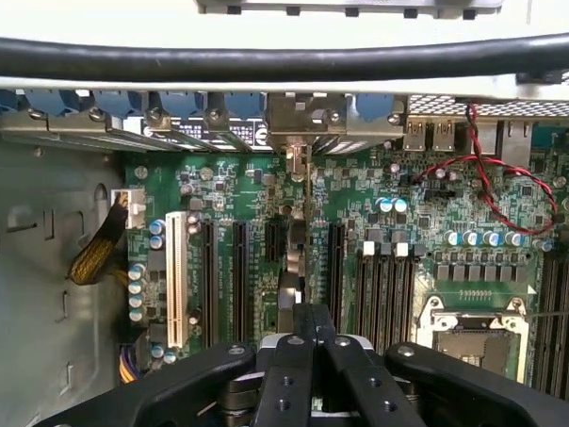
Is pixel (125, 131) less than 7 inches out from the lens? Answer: yep
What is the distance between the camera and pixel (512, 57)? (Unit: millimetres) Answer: 77 millimetres
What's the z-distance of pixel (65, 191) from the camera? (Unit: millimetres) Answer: 186 millimetres
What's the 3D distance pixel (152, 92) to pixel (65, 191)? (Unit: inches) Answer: 3.8 inches
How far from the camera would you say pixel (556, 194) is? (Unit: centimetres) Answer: 24.1 centimetres
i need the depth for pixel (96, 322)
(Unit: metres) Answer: 0.219 metres
